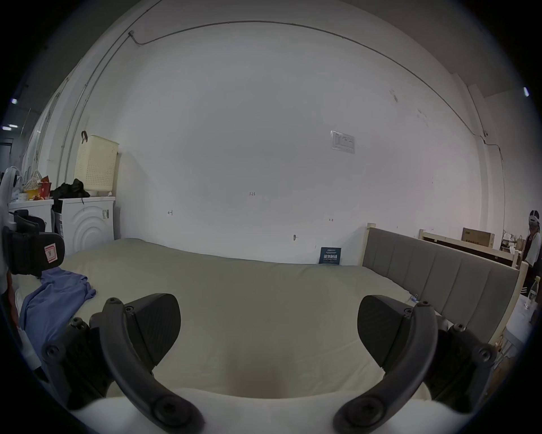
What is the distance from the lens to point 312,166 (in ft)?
3.687

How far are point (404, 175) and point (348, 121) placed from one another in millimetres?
759

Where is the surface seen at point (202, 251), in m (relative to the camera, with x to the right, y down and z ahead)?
(-0.521, 0.261, 1.122)

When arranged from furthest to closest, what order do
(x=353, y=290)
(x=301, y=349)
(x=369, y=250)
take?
1. (x=369, y=250)
2. (x=353, y=290)
3. (x=301, y=349)

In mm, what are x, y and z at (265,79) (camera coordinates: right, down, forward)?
(-51, -1174, 1034)

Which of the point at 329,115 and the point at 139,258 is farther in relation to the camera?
the point at 329,115

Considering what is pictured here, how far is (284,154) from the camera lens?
1.106 metres

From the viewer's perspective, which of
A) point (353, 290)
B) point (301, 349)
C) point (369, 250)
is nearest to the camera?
point (301, 349)

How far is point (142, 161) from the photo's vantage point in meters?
1.039

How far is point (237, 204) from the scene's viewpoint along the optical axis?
1.114m

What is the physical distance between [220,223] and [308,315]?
845 mm

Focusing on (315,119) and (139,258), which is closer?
(139,258)

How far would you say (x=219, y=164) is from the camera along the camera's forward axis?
108.6 cm

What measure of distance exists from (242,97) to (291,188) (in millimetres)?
849

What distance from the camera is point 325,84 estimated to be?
106.0 centimetres

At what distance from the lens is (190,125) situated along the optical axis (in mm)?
1044

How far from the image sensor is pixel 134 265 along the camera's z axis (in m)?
0.640

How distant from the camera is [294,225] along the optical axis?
1149mm

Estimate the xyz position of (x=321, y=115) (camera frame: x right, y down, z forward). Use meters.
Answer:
(0.409, -0.828, 1.091)

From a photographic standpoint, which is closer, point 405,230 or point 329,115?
point 329,115

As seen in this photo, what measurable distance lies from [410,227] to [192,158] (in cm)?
208.9

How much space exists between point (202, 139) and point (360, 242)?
59.13 inches

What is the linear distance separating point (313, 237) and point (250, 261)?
1.612ft
